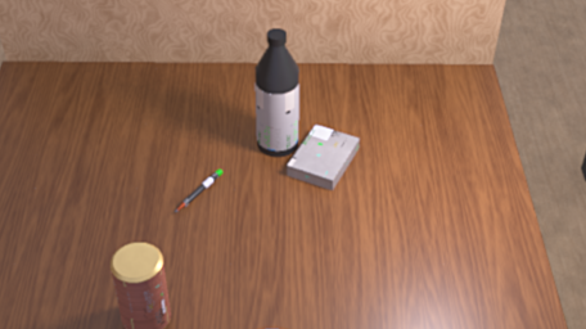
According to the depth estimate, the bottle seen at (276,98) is 1.35 m from the camera.
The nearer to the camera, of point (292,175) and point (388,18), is point (292,175).
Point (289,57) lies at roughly 1.33 m from the camera.
